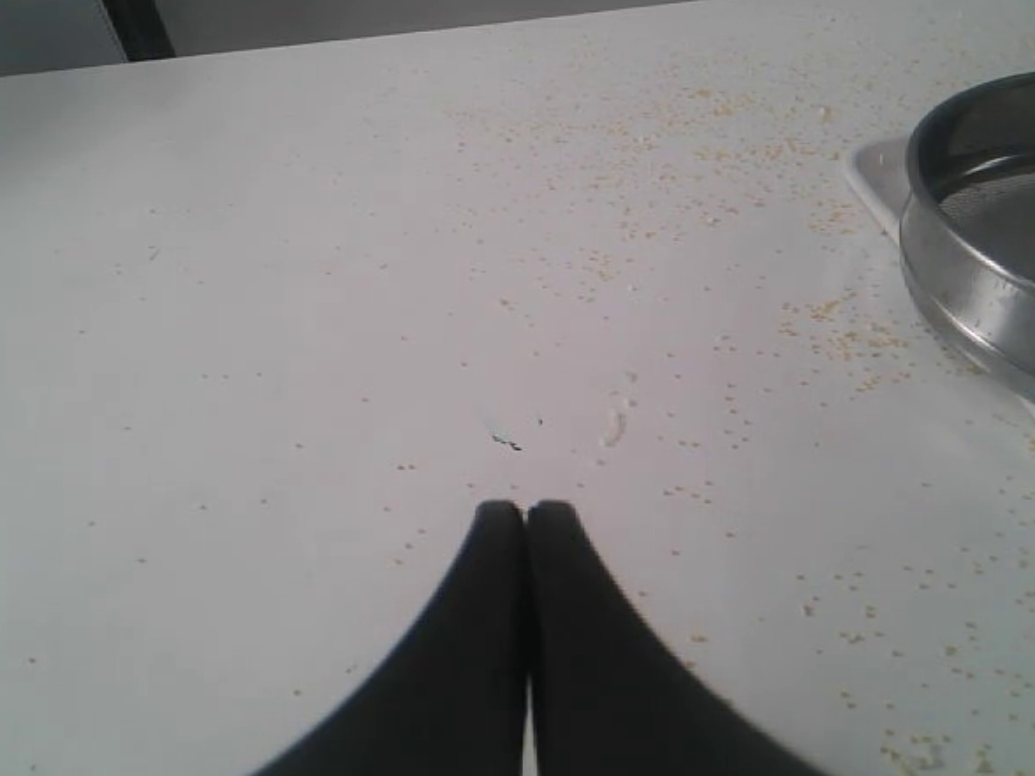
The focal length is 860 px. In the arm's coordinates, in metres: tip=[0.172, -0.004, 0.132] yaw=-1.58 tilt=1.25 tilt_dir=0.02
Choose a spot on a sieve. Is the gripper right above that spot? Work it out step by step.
Sieve: pixel (990, 222)
Spot straight below the gripper: below the image
Error right in the image ≈ 0.212 m
Error up in the image ≈ 0.277 m
Image right, in the arm's axes = (cos(yaw), sin(yaw)) = (cos(-1.58), sin(-1.58)) = (-0.009, -1.000)
Image up, in the arm's axes = (-sin(yaw), cos(yaw)) = (1.000, -0.009)
Move = error right × image right + error up × image up = 0.212 × (-0.009, -1.000) + 0.277 × (1.000, -0.009) = (0.275, -0.214) m
Target = tip + move = (0.172, -0.004) + (0.275, -0.214) = (0.447, -0.218) m
Distance to move = √(0.275² + (-0.214)²) = 0.348 m
Lined up (within 0.02 m)? 0.348 ≥ 0.02, so no
